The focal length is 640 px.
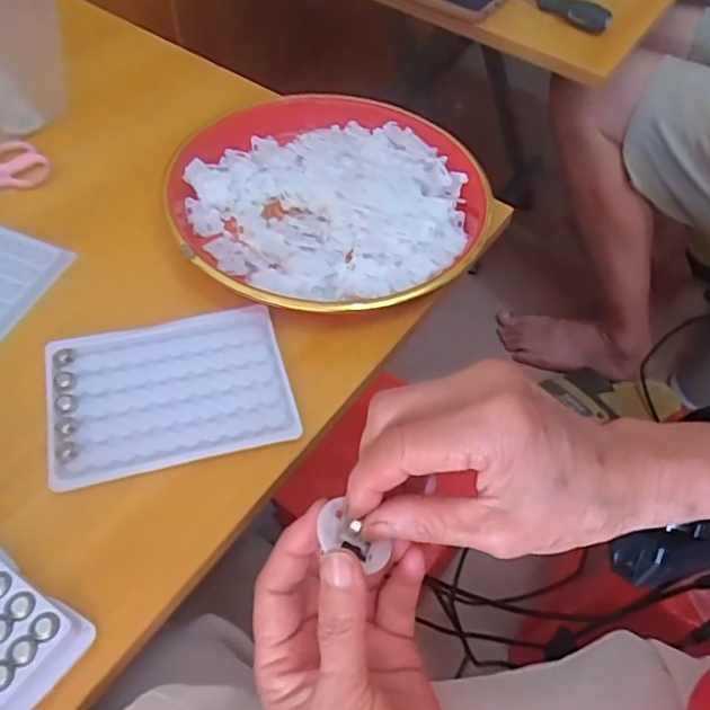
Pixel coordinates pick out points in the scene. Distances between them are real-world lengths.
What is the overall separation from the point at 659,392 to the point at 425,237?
683mm

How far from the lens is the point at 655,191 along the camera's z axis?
778 mm

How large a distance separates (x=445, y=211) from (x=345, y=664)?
1.016 feet

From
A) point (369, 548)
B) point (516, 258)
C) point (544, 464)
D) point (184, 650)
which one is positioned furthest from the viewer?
point (516, 258)

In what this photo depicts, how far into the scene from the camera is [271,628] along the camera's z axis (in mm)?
263

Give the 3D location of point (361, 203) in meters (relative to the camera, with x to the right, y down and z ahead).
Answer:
(0.004, -0.104, 0.439)

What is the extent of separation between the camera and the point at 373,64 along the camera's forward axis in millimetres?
992

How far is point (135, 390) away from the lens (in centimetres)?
35.9

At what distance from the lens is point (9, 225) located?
43.2cm

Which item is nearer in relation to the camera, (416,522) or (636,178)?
(416,522)

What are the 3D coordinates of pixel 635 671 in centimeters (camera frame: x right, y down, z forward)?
(15.3, 17.3, 35.0)

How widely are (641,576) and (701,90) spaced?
591 millimetres

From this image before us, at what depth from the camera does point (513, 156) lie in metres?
1.142

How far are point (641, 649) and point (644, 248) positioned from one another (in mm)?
605

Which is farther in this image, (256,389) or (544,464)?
(256,389)

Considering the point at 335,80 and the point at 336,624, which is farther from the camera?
the point at 335,80

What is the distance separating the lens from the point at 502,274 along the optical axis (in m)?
1.164

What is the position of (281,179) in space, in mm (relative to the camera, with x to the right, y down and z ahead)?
(-53, -125, 455)

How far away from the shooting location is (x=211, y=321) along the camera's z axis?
1.280ft

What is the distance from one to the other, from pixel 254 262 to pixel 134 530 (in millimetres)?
182

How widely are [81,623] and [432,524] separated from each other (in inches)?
6.43

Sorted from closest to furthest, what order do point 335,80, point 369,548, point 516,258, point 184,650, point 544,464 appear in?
point 544,464 → point 369,548 → point 184,650 → point 335,80 → point 516,258

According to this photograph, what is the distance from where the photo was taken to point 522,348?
98.1 cm
